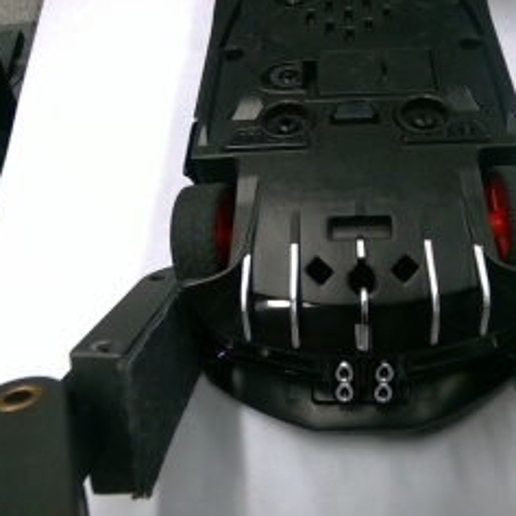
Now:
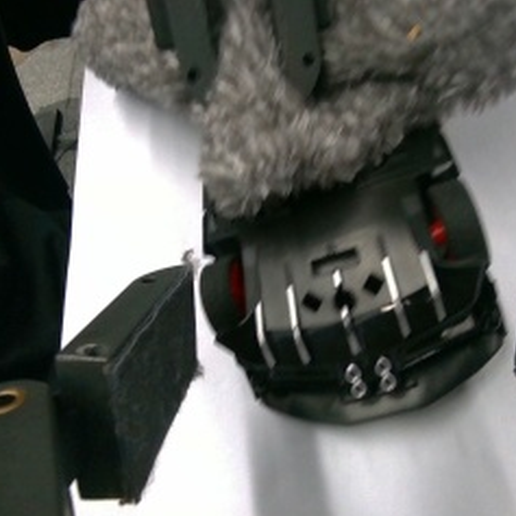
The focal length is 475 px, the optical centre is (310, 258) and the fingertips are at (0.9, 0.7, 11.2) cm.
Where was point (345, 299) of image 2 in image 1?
[365, 278]
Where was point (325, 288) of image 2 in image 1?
[341, 258]
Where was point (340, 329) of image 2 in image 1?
[351, 316]
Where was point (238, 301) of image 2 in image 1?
[221, 247]
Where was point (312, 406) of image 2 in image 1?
[272, 396]
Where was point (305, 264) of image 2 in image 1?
[321, 220]
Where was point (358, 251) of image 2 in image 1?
[393, 222]
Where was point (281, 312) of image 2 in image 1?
[277, 274]
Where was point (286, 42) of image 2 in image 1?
out of view
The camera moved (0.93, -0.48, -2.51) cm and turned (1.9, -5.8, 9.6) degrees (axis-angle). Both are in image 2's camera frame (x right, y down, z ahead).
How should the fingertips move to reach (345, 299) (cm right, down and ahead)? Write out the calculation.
Match in image 1: (365, 278)
Lens distortion: small
Corrected for the turn = (365, 278) rotated by (-1.9, 5.8, -9.6) degrees = (418, 281)
Parallax in x = 418 − 345 = 73 px
Pixels from centre = 418 − 310 = 108 px
Depth = (focal length × move right − pixels from centre × move ahead) / parallax = (475 × 0.93 − 108 × (-2.51)) / 73 = (441.75 − (-271.08)) / 73 = 712.83 / 73 = 9.8 cm
Right of the camera = (x − centre x) × depth / focal length = (345 − 310) × 9.8 / 475 = 0.7 cm
Down from the camera = (y − centre y) × depth / focal length = (299 − 258) × 9.8 / 475 = 0.8 cm
From the fingertips = (right, down, depth) − fingertips = (0.7, 0.8, 9.8) − (0.9, 0.7, 11.2) = (-0.2, 0.1, -1.4) cm
Between the fingers? yes
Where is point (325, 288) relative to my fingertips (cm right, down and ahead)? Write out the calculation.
Match in image 1: (341, 258)
Lens distortion: small
Corrected for the turn = (341, 258) rotated by (-1.9, 5.8, -9.6) degrees = (390, 264)
Parallax in x = 390 − 325 = 65 px
Pixels from centre = 390 − 310 = 80 px
Depth = (focal length × move right − pixels from centre × move ahead) / parallax = (475 × 0.93 − 80 × (-2.51)) / 65 = (441.75 − (-200.8)) / 65 = 642.55 / 65 = 9.9 cm
Right of the camera = (x − centre x) × depth / focal length = (325 − 310) × 9.9 / 475 = 0.3 cm
Down from the camera = (y − centre y) × depth / focal length = (288 − 258) × 9.9 / 475 = 0.6 cm
From the fingertips = (right, down, depth) − fingertips = (0.3, 0.6, 9.9) − (0.9, 0.7, 11.2) = (-0.6, -0.1, -1.3) cm
Between the fingers? yes
